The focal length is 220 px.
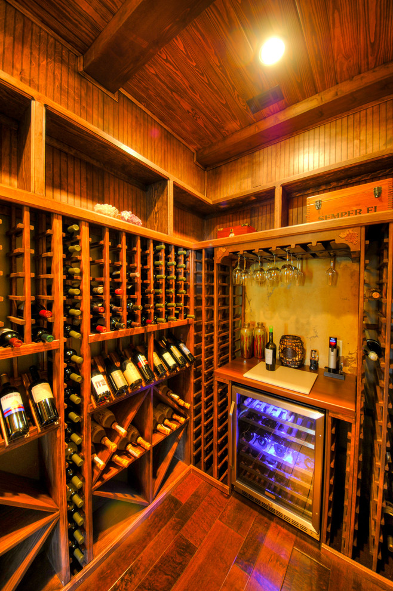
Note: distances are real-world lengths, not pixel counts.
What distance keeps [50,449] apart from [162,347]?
0.97 meters

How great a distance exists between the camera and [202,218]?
2.73m

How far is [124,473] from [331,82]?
3.56 m

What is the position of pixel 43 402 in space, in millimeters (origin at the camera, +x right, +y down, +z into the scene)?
(-796, 556, 1153)

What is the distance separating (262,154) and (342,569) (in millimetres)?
3205

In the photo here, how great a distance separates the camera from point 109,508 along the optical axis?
1.76 m

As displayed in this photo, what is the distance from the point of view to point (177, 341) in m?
2.13

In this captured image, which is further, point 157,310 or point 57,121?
point 157,310

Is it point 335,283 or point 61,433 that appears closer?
point 61,433

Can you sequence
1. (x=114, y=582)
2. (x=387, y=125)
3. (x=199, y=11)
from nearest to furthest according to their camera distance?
1. (x=199, y=11)
2. (x=114, y=582)
3. (x=387, y=125)

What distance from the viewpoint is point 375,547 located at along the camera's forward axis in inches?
52.6

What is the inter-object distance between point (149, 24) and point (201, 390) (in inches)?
101

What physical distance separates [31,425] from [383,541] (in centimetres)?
238

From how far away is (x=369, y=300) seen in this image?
6.05 ft

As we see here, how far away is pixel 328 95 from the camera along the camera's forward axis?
64.7 inches

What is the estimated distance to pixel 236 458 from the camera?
1.90 m

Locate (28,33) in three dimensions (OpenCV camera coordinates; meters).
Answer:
(-0.93, -1.45, 1.22)

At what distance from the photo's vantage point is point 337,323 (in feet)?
6.50

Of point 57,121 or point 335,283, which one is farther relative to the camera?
point 335,283

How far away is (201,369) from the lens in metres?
2.14

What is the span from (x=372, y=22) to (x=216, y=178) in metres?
1.48

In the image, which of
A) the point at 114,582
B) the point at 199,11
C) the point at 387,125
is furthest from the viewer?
the point at 387,125

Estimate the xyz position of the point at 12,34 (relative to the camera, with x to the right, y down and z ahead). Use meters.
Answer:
(-0.97, -1.38, 1.17)
